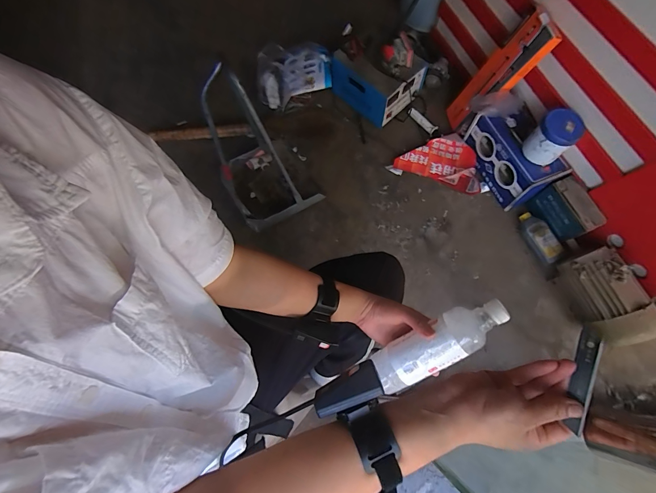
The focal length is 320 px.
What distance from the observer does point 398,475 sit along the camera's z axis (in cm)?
29.0

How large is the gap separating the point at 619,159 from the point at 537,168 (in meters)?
0.206

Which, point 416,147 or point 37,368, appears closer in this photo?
point 37,368

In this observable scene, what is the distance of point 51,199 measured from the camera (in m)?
0.189

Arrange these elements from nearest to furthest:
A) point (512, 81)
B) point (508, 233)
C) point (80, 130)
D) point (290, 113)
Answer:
point (80, 130)
point (512, 81)
point (508, 233)
point (290, 113)

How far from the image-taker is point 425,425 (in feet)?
0.979

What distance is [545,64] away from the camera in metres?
1.014

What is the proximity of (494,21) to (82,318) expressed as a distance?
1494 mm

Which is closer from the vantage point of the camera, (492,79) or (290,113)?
(492,79)

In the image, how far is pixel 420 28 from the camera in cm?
150.1

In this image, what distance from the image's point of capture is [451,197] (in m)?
1.218

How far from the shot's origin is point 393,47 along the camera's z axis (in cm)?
116.5

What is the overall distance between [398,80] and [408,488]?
4.334ft

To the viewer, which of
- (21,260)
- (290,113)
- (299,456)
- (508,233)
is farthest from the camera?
(290,113)

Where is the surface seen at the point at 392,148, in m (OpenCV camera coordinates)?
(0.261, -0.393, 1.300)

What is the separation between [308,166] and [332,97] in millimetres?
380

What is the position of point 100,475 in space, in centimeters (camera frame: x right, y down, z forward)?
(-12.6, 12.7, 17.9)

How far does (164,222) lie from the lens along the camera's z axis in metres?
0.296

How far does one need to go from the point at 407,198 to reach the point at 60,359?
1163 millimetres

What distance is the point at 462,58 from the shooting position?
4.567 feet

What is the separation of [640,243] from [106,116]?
1305 millimetres

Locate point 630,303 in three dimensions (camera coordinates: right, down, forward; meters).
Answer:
(0.866, 0.163, 0.927)

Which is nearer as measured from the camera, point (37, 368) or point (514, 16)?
point (37, 368)
